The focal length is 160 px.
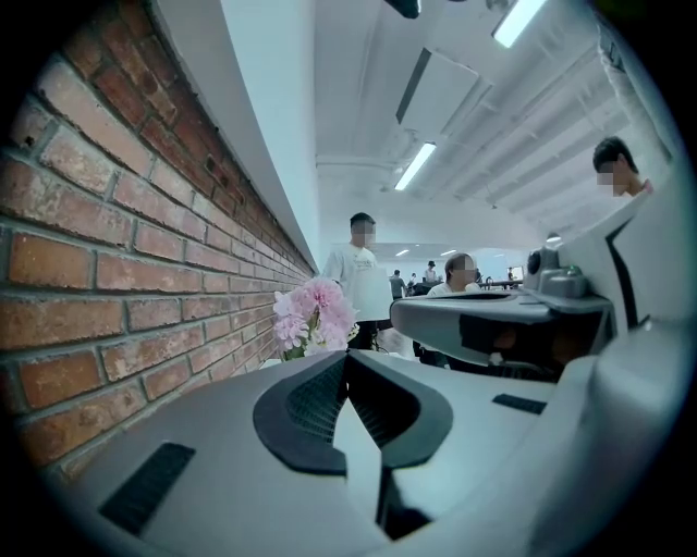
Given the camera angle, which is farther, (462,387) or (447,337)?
(447,337)

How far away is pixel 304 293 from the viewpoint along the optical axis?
0.668 ft

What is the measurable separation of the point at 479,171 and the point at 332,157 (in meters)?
3.00

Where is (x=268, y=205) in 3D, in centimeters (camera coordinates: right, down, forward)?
(-34.1, -30.1, 62.8)

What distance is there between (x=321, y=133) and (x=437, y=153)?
197.0 cm

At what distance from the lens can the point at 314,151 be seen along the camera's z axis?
167.4cm

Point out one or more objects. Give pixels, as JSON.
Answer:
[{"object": "blossoms", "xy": [313, 313]}]

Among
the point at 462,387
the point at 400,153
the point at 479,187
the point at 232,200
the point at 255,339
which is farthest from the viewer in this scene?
the point at 479,187

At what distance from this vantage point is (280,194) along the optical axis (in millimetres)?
548

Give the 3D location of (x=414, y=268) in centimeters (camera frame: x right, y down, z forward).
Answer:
(184.4, -20.7, 441.1)

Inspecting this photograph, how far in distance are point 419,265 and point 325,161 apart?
3.61 m

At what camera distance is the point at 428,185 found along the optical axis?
3.20m

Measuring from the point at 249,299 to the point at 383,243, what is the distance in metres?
3.41

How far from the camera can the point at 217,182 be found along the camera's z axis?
324mm

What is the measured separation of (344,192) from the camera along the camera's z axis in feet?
10.25

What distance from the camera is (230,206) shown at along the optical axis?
40.2 cm

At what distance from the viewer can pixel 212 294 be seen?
338mm

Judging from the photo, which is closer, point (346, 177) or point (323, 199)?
point (346, 177)
